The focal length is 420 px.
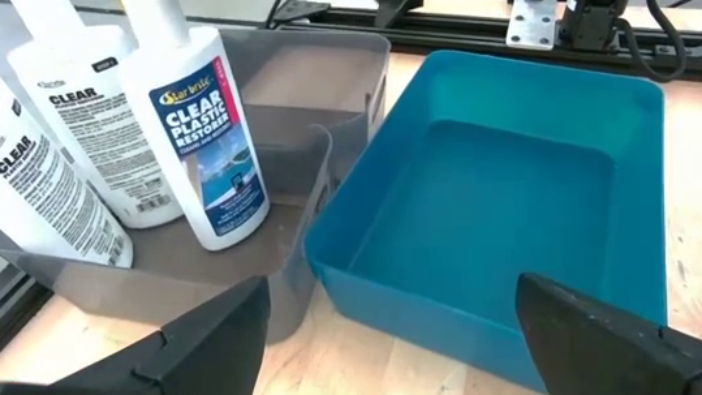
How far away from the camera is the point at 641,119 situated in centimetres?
33.4

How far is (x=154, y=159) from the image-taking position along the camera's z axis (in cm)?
30.7

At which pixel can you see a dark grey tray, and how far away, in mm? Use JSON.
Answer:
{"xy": [272, 241], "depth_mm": 327}

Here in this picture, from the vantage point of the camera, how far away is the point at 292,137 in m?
0.424

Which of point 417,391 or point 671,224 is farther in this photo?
point 671,224

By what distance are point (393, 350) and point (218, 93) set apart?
0.627 feet

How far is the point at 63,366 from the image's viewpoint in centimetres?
27.1

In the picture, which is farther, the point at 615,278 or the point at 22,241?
the point at 615,278

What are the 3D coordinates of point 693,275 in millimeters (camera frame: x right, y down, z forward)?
(232, 53, 281)

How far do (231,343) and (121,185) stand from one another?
0.277 m

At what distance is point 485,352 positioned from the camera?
0.223 metres

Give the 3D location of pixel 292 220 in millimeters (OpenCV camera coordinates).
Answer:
(-47, 19, 339)

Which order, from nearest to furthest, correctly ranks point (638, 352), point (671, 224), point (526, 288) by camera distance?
point (638, 352) → point (526, 288) → point (671, 224)

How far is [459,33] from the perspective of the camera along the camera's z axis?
0.519m

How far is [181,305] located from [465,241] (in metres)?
0.201

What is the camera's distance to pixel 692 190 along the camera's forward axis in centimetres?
33.4

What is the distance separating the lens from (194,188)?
27.9 cm

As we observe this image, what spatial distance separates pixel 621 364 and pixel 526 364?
0.161 m
